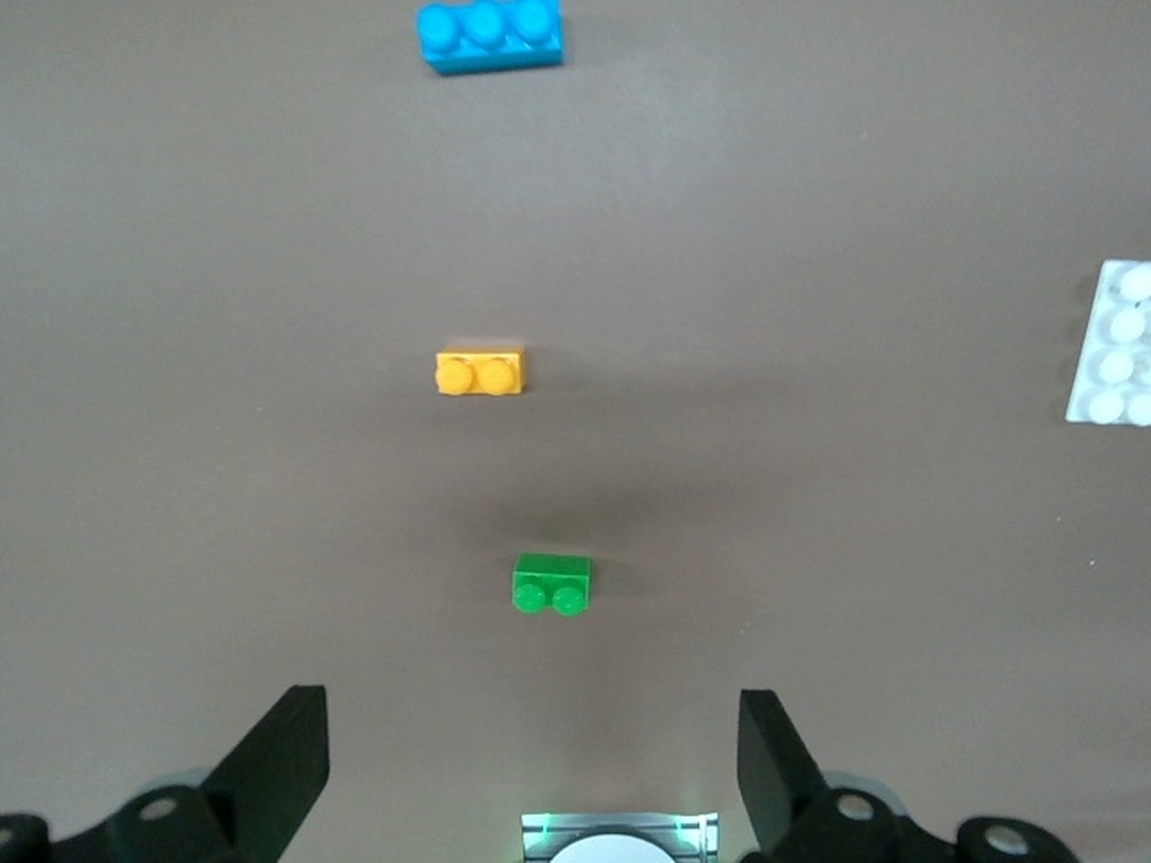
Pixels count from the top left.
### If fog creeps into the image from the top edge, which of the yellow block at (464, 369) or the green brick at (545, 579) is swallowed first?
The yellow block.

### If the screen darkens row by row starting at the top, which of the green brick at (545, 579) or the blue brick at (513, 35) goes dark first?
The blue brick.

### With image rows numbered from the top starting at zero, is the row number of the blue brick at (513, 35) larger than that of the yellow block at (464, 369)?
No.

